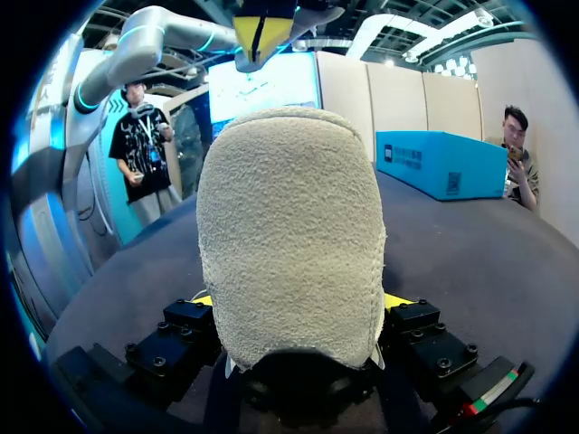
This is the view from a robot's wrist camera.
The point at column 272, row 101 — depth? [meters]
It's about 1.494 meters away.
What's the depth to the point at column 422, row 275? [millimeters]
150 millimeters, roughly.
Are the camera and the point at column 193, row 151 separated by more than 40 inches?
Yep
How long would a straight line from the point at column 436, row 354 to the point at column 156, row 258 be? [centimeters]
About 31.0 centimeters apart.
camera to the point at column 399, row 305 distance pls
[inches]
The depth is 3.1 inches.
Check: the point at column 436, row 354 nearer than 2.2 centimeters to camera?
Nope
